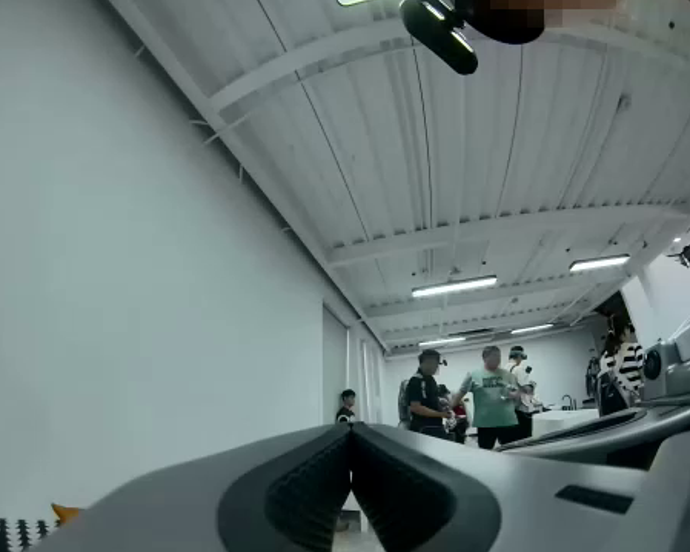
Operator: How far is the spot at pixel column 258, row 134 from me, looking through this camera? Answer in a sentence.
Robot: As far as I can tell, the spot at pixel column 258, row 134 is 1.57 meters from the camera.
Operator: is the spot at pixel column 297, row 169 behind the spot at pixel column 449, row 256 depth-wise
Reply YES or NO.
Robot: NO
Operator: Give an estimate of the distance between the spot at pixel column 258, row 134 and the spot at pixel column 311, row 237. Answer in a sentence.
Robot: Measured in 3D, the distance from the spot at pixel column 258, row 134 to the spot at pixel column 311, row 237 is 1.04 meters.
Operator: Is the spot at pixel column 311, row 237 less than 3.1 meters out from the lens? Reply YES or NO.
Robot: YES
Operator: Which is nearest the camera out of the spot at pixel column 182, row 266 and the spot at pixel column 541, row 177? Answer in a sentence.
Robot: In this photo, of the spot at pixel column 182, row 266 and the spot at pixel column 541, row 177, the one closer to the camera is the spot at pixel column 182, row 266.
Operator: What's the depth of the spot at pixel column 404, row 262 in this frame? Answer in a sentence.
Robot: The spot at pixel column 404, row 262 has a depth from the camera of 3.02 meters.
